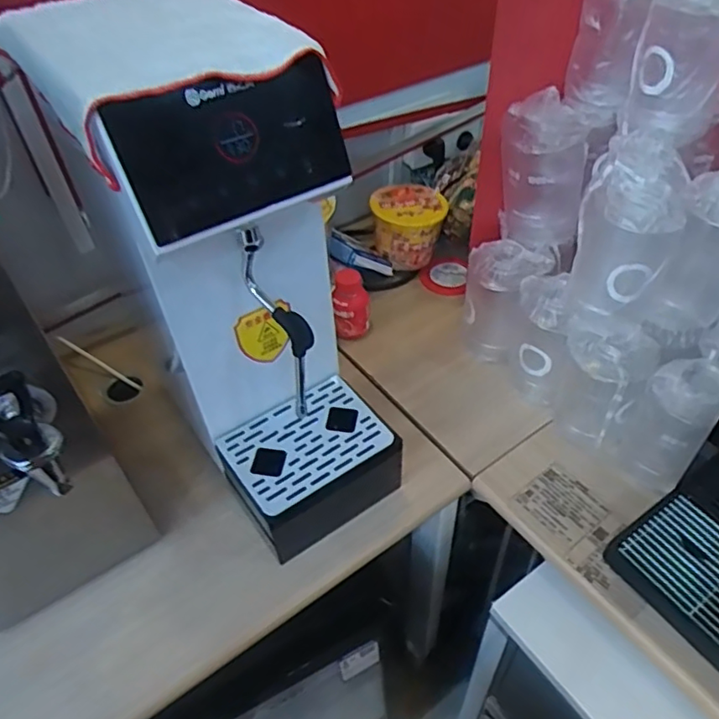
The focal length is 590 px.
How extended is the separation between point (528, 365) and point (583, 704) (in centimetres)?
42.2

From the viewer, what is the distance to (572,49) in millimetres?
809

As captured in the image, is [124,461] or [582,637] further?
[124,461]

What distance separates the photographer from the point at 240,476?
2.202ft

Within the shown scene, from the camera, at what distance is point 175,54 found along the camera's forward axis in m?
0.54

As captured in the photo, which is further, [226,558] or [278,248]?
[226,558]

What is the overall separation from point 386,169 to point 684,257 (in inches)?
25.27

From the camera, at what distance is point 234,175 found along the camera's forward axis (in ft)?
1.53

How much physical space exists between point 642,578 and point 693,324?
12.47 inches

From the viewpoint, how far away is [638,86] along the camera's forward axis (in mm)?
738

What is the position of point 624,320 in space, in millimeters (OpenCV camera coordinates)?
(326, -47, 714)

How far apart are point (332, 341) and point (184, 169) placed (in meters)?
0.32

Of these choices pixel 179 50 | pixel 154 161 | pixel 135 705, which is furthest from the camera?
pixel 135 705

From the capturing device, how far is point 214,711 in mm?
755

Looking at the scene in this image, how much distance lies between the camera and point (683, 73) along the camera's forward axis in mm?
690

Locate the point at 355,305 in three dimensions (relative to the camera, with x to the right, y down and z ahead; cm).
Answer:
(-0.6, -8.3, 92.7)

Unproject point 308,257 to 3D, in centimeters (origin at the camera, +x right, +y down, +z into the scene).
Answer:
(-5.1, -10.4, 61.4)

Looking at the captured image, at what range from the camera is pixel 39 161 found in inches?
32.81

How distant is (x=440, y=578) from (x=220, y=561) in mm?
461

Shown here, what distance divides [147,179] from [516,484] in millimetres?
555

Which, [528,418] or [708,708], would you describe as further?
[528,418]

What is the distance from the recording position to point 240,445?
2.270 feet

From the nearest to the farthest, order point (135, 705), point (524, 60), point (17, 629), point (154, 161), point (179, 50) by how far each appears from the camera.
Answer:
point (154, 161), point (179, 50), point (135, 705), point (17, 629), point (524, 60)
